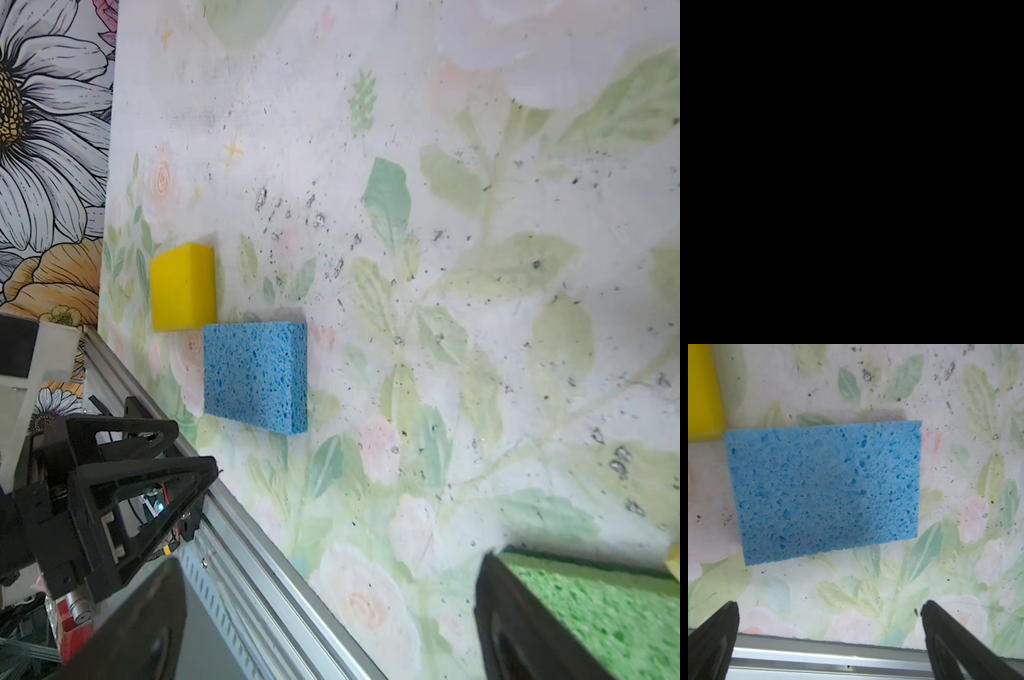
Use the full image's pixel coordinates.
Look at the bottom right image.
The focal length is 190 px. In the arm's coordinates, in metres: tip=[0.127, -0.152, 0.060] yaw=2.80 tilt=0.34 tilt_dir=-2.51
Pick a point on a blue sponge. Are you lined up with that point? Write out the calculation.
Blue sponge: pixel (824, 490)
Spot straight below the gripper: (815, 563)
Offset right in the picture ~ 0.004 m
Offset up in the picture ~ 0.054 m
Picture right, in the arm's axes = (cos(yaw), sin(yaw)) = (cos(2.80), sin(2.80)) = (-0.942, 0.335)
Picture up, in the arm's axes = (-sin(yaw), cos(yaw)) = (-0.335, -0.942)
Move = offset right * picture right + offset up * picture up = 0.004 * (-0.942, 0.335) + 0.054 * (-0.335, -0.942) = (-0.022, -0.050) m
Goal = tip + move = (0.127, -0.152) + (-0.022, -0.050) = (0.105, -0.202) m
Length of the move = sqrt((-0.022)**2 + (-0.050)**2) = 0.055 m
Lined up (within 0.02 m)? 0.055 >= 0.02, so no
